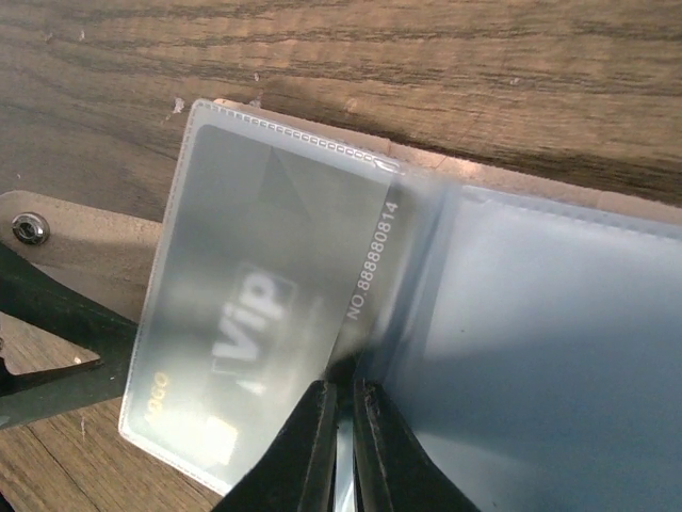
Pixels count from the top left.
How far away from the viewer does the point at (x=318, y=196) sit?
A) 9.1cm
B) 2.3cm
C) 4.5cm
A
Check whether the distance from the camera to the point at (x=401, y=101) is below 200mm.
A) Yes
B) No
A
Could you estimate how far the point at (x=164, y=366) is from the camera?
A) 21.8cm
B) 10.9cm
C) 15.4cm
B
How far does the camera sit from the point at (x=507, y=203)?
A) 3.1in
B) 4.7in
A
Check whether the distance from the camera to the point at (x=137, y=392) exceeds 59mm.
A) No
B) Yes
B
